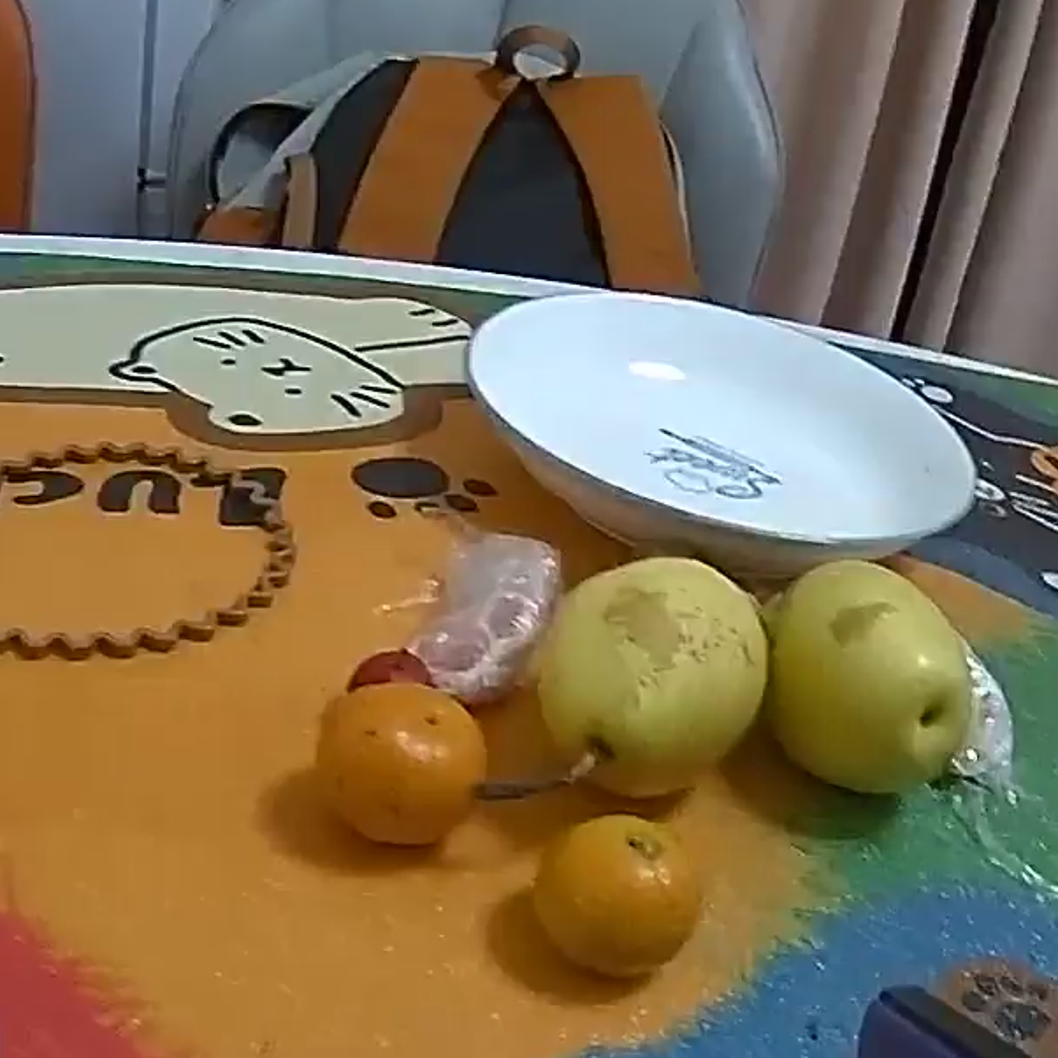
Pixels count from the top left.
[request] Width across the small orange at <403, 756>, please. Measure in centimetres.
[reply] 4.2 centimetres.
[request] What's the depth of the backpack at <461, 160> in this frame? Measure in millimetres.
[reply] 885 millimetres.
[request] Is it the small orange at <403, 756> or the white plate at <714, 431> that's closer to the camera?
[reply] The small orange.
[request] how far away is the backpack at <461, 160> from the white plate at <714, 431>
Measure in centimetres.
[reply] 44.3 centimetres.
